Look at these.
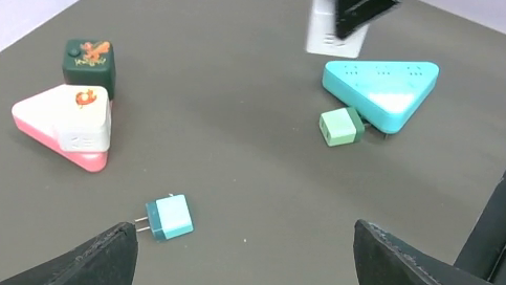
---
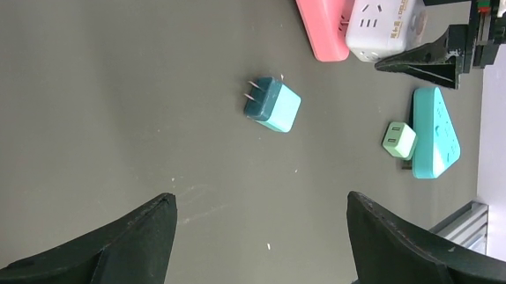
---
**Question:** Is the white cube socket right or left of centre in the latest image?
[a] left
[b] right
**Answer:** b

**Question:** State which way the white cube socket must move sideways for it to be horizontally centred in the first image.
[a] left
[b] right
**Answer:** b

